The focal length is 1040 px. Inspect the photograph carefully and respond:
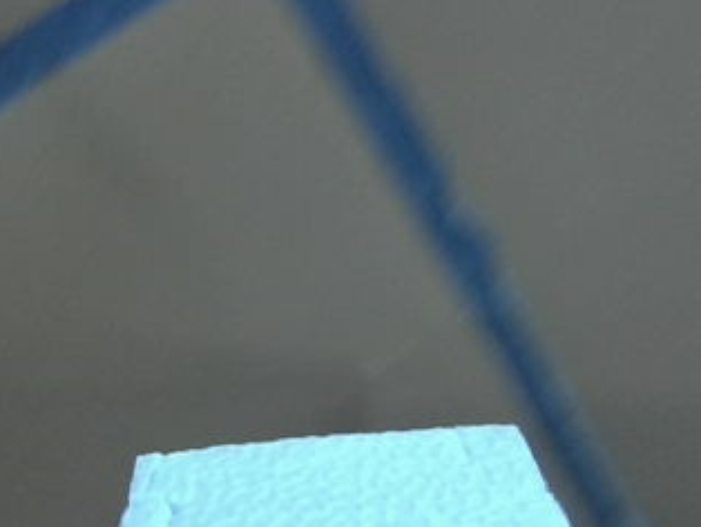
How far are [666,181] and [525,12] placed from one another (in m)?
0.041

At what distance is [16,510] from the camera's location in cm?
19.8

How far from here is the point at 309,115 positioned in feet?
0.616

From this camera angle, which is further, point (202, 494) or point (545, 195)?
point (545, 195)

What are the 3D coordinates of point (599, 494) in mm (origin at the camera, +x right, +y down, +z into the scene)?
(47, 43, 204)

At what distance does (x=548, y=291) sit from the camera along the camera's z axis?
0.645 ft

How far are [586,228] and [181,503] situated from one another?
0.296 ft

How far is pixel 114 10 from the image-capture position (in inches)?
7.18

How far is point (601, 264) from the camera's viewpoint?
0.196 metres

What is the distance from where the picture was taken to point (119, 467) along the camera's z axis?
198 millimetres

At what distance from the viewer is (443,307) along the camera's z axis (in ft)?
0.643

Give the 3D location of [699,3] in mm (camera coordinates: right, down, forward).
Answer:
(63, -47, 188)

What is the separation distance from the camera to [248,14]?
0.604ft

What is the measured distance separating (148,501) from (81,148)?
68mm

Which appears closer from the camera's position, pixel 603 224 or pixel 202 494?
pixel 202 494

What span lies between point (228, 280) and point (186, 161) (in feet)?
0.077

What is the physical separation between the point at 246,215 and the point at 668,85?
3.16 inches

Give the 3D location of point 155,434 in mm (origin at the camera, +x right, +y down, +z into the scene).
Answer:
(-37, 32, 197)

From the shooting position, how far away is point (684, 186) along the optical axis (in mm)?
194
